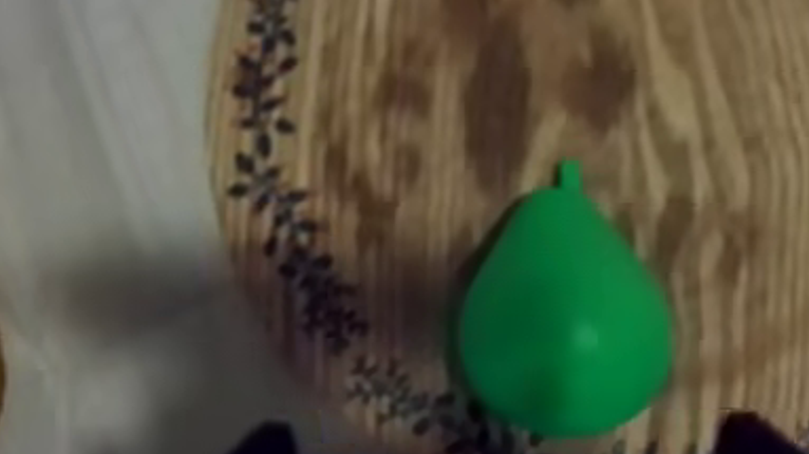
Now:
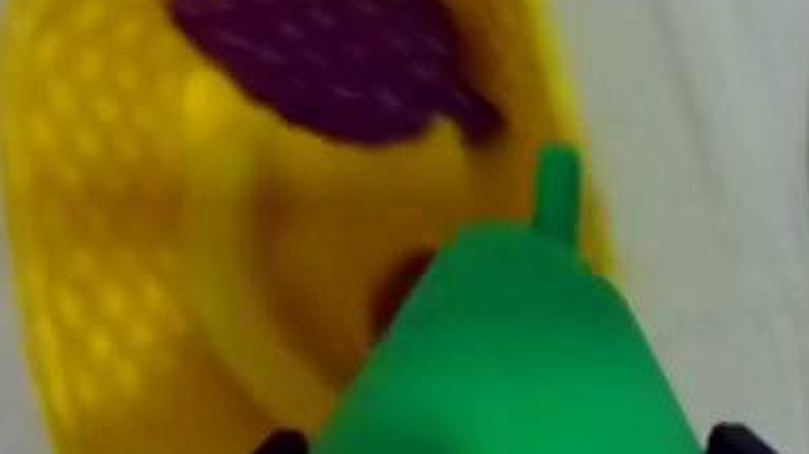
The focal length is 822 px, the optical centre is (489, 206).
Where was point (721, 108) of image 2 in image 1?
[112, 121]
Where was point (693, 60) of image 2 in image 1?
[84, 80]
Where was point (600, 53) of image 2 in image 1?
[9, 95]
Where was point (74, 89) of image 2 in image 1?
out of view
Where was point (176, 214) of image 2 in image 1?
out of view
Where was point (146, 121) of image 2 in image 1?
out of view
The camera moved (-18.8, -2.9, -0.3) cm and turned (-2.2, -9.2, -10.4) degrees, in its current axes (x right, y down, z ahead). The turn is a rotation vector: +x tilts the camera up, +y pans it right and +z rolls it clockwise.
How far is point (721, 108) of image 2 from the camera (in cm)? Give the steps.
Match in image 1: (112, 121)
Lens distortion: too large to triangulate
Depth by eye ≈ 32.5 cm
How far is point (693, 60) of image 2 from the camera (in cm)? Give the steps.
Match in image 1: (84, 80)
Lens distortion: too large to triangulate
Depth by eye ≈ 32.7 cm
